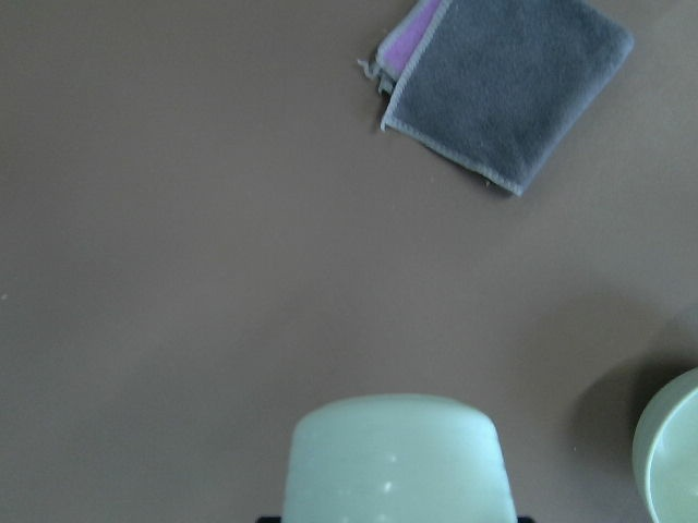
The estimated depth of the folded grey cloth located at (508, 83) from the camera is 32.5 cm.
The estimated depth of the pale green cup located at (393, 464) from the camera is 13.5 cm.
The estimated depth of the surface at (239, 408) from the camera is 36.3 cm.
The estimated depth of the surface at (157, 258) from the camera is 35.5 cm.
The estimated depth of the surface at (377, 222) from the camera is 34.7 cm.
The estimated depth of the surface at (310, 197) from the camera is 34.7 cm.
